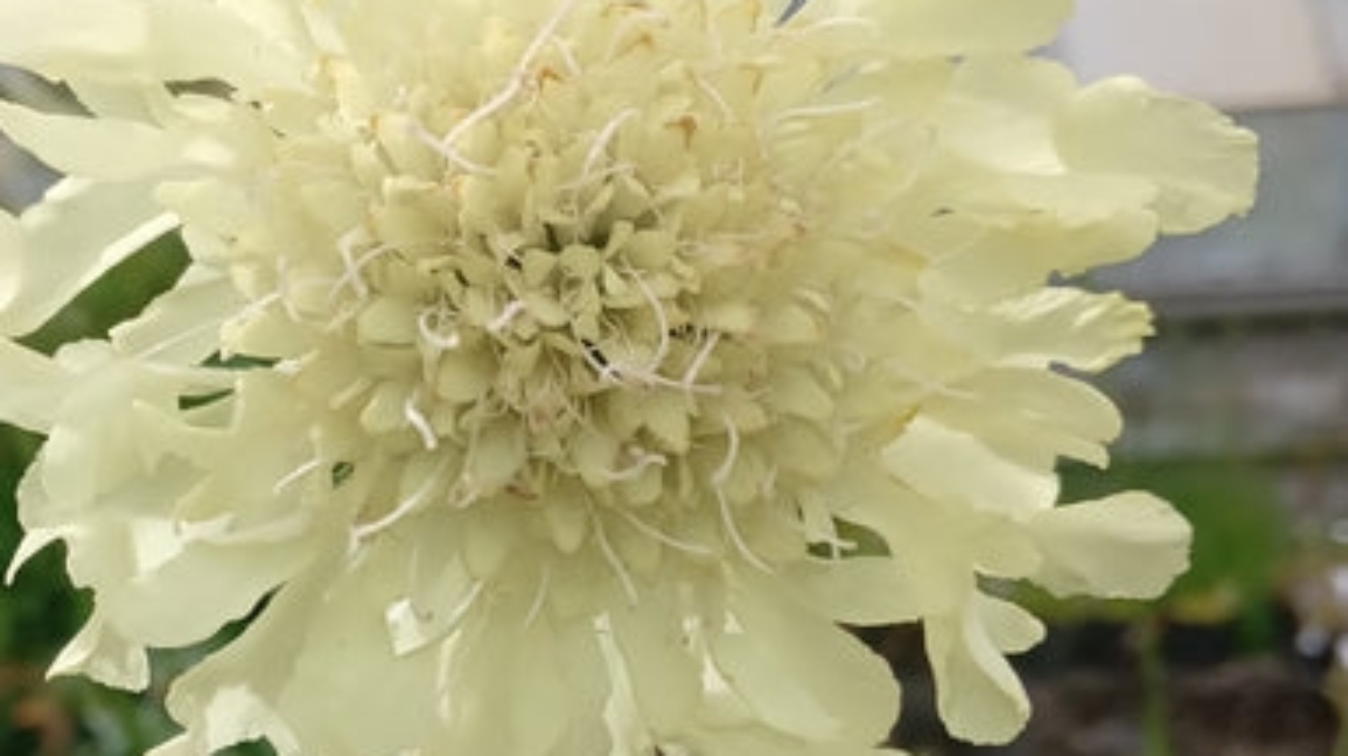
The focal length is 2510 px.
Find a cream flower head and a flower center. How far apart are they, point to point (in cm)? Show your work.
Cream flower head: pixel (565, 309), depth ≈ 12.2 cm
Flower center: pixel (586, 285), depth ≈ 12.3 cm
Offset across the image ≈ 0.2 cm
Depth offset = 12.3 - 12.2 = 0.1 cm
Distance = sqrt(offset across the image^2 + depth offset^2) = sqrt(0.2^2 + 0.1^2) = 0.2 cm
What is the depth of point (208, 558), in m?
0.124
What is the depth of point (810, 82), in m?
0.123
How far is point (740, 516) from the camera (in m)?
0.126
